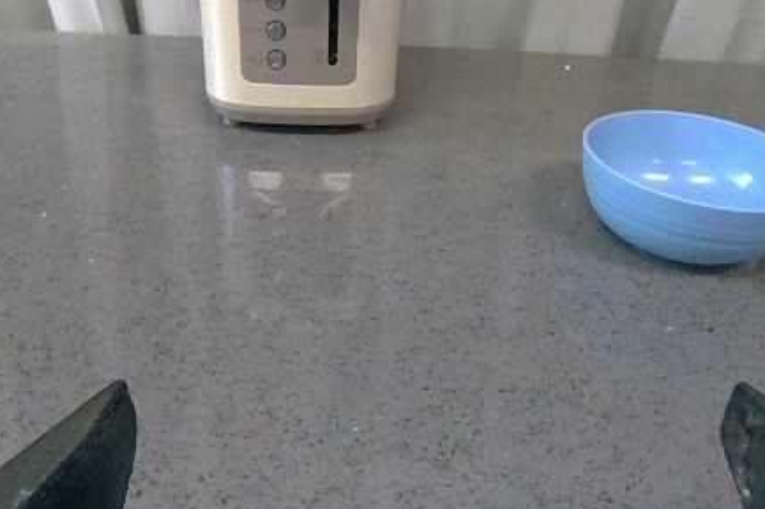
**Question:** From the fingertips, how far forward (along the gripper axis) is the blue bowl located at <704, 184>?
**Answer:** Looks like 35.7 cm.

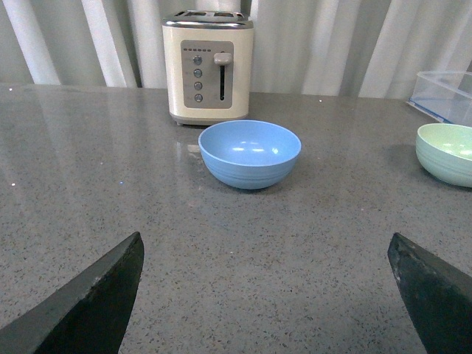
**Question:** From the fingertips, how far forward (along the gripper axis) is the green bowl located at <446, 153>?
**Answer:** Looks like 27.8 cm.

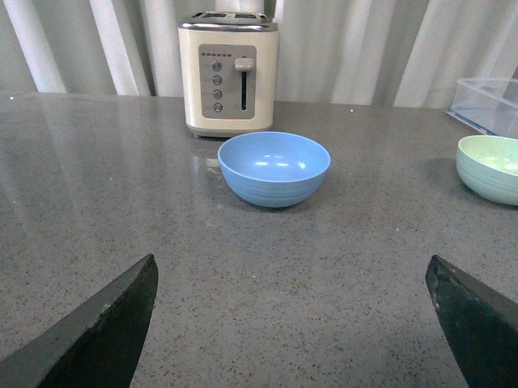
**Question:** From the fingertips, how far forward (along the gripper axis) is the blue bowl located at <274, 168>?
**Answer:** Looks like 32.9 cm.

